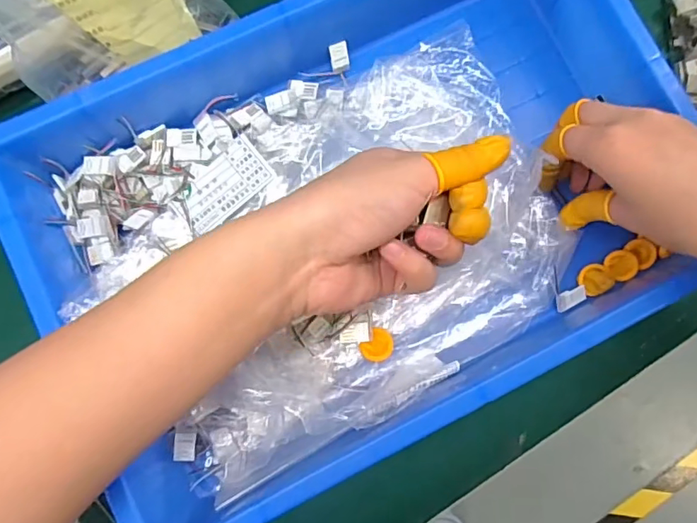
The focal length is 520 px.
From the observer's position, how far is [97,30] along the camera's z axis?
29.5 cm

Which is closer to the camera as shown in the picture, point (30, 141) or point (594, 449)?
point (30, 141)

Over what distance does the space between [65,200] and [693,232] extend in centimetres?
34.7

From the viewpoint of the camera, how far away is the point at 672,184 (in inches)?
9.26

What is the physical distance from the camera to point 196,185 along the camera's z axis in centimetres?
31.0

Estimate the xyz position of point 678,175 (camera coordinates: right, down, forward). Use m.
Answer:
(0.154, -0.040, 0.233)

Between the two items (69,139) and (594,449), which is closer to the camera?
(69,139)

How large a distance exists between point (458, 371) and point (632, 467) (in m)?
0.96

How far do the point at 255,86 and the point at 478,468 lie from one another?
0.28 meters

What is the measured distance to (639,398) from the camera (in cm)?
106.0

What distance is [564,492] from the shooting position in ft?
3.42

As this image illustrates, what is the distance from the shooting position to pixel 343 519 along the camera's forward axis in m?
0.32

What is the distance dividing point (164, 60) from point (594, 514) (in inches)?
44.39

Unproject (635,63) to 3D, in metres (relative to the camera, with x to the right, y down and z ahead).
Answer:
(0.165, -0.114, 0.288)

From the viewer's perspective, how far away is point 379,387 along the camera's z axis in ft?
0.98

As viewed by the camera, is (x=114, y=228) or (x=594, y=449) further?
(x=594, y=449)

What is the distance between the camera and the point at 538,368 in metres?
0.26

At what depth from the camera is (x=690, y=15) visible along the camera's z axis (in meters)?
0.33

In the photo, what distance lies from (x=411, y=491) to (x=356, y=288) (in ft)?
0.52

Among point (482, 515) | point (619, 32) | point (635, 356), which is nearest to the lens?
point (619, 32)

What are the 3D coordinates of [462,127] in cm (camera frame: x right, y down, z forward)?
(7.2, -8.4, 32.1)

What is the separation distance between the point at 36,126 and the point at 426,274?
0.728ft

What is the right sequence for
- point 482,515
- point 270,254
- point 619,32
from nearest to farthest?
1. point 270,254
2. point 619,32
3. point 482,515
